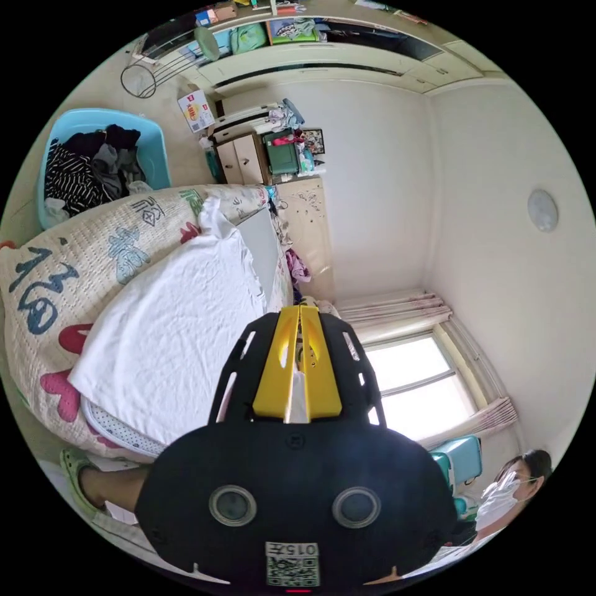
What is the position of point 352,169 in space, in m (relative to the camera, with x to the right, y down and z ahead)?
(0.674, -1.769, 1.818)

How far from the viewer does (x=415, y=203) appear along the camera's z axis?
6.749ft

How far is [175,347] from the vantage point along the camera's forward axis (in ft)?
0.90

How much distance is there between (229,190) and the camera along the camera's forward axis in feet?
2.27

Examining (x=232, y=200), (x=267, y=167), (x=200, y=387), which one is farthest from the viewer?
(x=267, y=167)

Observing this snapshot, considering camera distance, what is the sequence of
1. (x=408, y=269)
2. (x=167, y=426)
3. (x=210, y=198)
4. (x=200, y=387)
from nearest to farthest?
(x=167, y=426)
(x=200, y=387)
(x=210, y=198)
(x=408, y=269)

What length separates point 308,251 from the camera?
7.977ft

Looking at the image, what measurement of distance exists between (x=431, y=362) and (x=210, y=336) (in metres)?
2.87

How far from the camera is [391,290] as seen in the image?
3.00 meters

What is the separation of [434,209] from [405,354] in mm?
2360

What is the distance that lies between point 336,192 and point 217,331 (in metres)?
2.32

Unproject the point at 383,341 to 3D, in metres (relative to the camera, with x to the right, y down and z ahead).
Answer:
(1.271, 0.557, 2.482)

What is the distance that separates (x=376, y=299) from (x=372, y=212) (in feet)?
4.92

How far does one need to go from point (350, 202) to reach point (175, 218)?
92.28 inches

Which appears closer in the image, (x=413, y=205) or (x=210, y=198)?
(x=210, y=198)

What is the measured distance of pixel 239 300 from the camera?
23.50 inches

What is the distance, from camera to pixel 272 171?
1569 mm

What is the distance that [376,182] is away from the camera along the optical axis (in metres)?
1.91

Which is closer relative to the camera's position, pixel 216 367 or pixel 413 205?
pixel 216 367

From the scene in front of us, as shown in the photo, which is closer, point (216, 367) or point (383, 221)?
point (216, 367)

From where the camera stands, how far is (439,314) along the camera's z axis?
2333 mm

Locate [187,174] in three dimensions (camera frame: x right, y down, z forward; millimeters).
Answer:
(-868, -998, 946)

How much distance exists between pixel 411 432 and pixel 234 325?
2.21m
